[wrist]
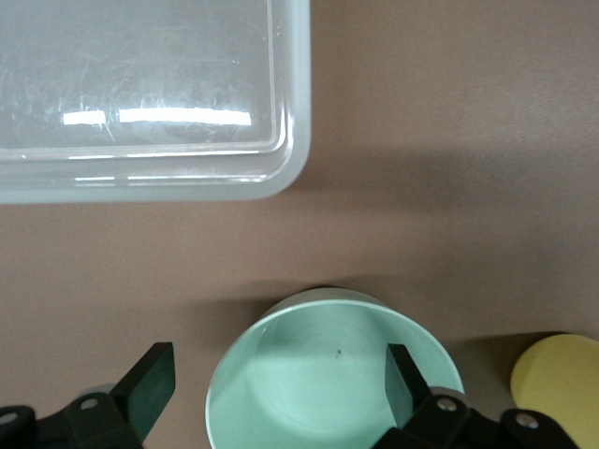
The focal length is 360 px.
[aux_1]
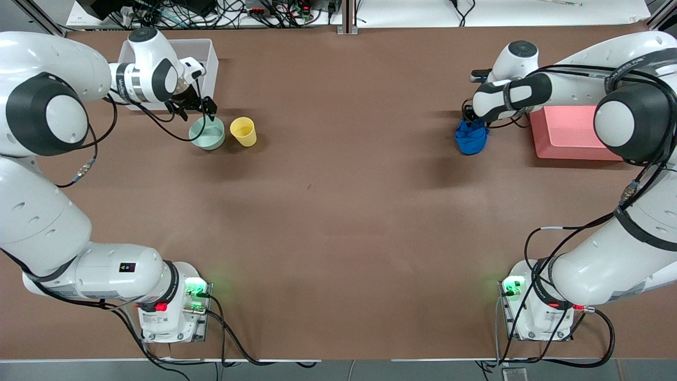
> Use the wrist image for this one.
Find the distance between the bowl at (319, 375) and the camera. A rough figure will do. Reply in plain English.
The scene depth at the bowl at (319, 375) is 199 millimeters.
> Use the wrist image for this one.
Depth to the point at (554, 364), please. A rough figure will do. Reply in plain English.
The distance from the camera to the point at (554, 364) comes out to 179 millimeters.
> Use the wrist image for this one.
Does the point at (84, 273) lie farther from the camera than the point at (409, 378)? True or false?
true
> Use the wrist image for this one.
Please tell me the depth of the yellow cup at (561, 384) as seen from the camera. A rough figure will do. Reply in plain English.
The camera is separated from the yellow cup at (561, 384) by 170 millimeters.
